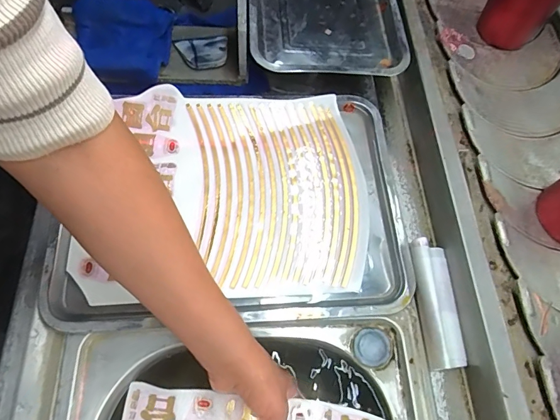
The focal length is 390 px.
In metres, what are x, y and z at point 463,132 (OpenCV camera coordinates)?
(0.235, -0.100, 0.499)

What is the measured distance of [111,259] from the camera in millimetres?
294

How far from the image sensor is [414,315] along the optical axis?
41.8 centimetres

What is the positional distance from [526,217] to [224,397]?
387 millimetres

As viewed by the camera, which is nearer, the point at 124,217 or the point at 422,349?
the point at 124,217

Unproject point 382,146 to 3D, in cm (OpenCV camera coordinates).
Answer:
(12.9, -8.1, 49.1)

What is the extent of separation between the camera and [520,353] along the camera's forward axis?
39.0cm

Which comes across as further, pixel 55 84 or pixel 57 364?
pixel 57 364

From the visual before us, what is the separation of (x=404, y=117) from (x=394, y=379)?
363 mm

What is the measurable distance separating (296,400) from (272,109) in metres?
0.34

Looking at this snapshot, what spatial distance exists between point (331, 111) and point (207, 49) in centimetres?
19.3

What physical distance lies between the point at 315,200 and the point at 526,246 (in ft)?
0.78

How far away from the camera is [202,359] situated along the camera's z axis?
1.143 feet

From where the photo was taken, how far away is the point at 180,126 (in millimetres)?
485

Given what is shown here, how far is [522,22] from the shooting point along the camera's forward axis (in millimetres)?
522

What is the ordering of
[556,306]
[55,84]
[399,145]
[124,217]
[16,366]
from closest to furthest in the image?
[55,84] < [124,217] < [16,366] < [556,306] < [399,145]

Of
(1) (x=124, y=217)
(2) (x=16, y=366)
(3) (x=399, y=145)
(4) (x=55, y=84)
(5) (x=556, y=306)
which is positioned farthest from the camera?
(3) (x=399, y=145)

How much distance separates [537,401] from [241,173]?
38.2 centimetres

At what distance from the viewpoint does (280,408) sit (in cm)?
35.3

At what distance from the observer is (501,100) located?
52.8 cm

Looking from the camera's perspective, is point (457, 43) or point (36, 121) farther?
point (457, 43)

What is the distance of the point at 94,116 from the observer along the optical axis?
25.4 centimetres

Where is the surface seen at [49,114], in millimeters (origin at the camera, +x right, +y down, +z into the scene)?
(-137, -57, 232)
